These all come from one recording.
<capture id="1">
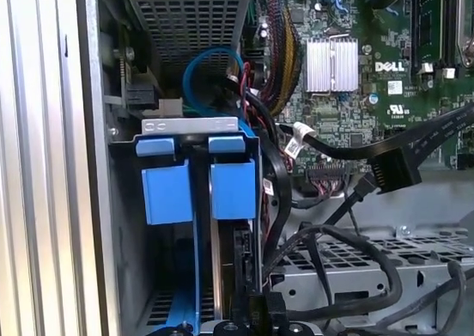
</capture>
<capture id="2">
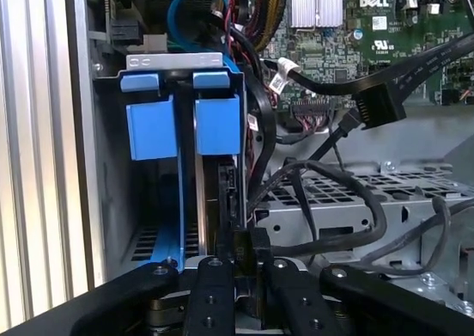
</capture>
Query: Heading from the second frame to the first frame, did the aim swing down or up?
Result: up
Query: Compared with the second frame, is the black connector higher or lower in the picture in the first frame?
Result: lower
